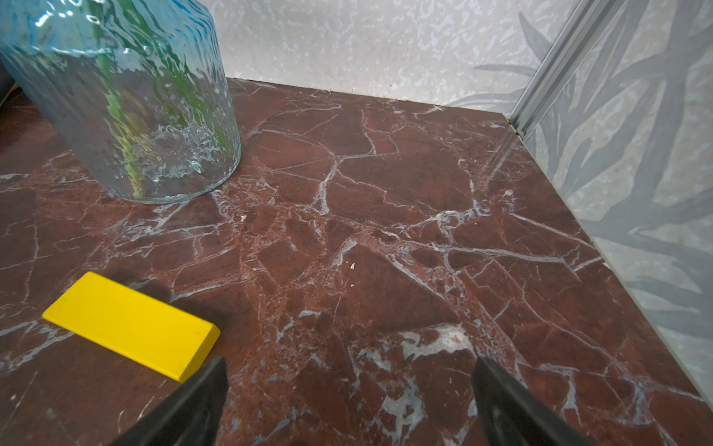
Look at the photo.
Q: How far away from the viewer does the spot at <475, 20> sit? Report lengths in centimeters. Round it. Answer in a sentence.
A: The estimated depth of the spot at <475, 20> from the camera is 35 cm.
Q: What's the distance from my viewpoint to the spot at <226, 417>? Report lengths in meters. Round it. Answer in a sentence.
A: The spot at <226, 417> lies at roughly 0.14 m from the camera.
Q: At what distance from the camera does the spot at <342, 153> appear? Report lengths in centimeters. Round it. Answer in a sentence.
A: The spot at <342, 153> sits 29 cm from the camera.
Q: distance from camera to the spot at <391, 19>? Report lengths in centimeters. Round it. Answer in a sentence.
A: The depth of the spot at <391, 19> is 35 cm.
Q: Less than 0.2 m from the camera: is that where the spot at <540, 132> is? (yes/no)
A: No
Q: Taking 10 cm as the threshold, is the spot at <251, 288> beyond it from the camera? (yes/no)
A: Yes
